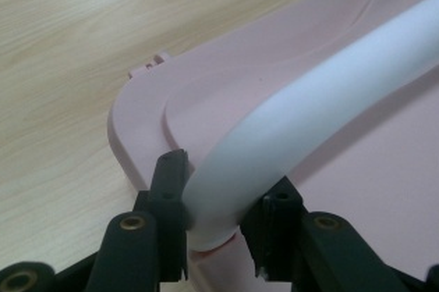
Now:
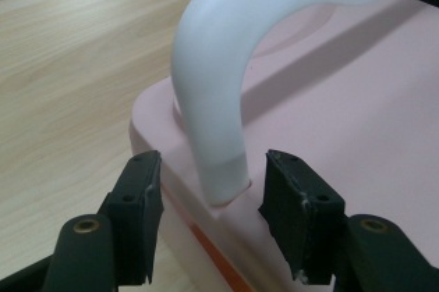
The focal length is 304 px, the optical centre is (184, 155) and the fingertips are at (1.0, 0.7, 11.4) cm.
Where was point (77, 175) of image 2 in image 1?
[59, 168]
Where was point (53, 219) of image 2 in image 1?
[32, 214]
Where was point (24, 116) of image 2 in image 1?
[4, 101]
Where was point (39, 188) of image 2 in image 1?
[18, 181]
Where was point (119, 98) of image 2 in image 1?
[109, 82]
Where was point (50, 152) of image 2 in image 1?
[31, 142]
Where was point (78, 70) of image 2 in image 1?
[65, 51]
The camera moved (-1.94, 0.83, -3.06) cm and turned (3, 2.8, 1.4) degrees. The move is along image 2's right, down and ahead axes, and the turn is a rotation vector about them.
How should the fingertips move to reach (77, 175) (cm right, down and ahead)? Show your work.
Same point in image 1: (59, 168)
Lens distortion: small
With the camera's turn undone = (59, 168) rotated by (-3, -2.8, -1.4) degrees = (41, 188)
Shift in x = 41 − 77 = -36 px
Pixels from centre = 41 − 184 = -143 px
Depth = (focal length × move right − pixels from centre × move ahead) ÷ shift = (304 × (-1.94) − (-143) × (-3.06)) ÷ (-36) = (-589.76 − 437.58) ÷ (-36) = -1027.34 ÷ (-36) = 28.5 cm
Right of the camera = (x − centre x) × depth ÷ focal length = (77 − 184) × 28.5 ÷ 304 = -10.0 cm
Down from the camera = (y − centre y) × depth ÷ focal length = (175 − 155) × 28.5 ÷ 304 = 1.9 cm
From the fingertips = (right, down, depth) − fingertips = (-10.0, 1.9, 28.5) − (1.0, 0.7, 11.4) = (-11.0, 1.2, 17.1) cm
Would closing now pinch that exact spot? no
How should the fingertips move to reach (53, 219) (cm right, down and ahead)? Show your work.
Same point in image 1: (32, 214)
Lens distortion: small
With the camera's turn undone = (32, 214) rotated by (-3, -2.8, -1.4) degrees = (13, 237)
Shift in x = 13 − 53 = -40 px
Pixels from centre = 13 − 184 = -171 px
Depth = (focal length × move right − pixels from centre × move ahead) ÷ shift = (304 × (-1.94) − (-171) × (-3.06)) ÷ (-40) = (-589.76 − 523.26) ÷ (-40) = -1113.02 ÷ (-40) = 27.8 cm
Right of the camera = (x − centre x) × depth ÷ focal length = (53 − 184) × 27.8 ÷ 304 = -12.0 cm
Down from the camera = (y − centre y) × depth ÷ focal length = (219 − 155) × 27.8 ÷ 304 = 5.9 cm
From the fingertips = (right, down, depth) − fingertips = (-12.0, 5.9, 27.8) − (1.0, 0.7, 11.4) = (-13.0, 5.2, 16.4) cm
Would closing now pinch that exact spot? no
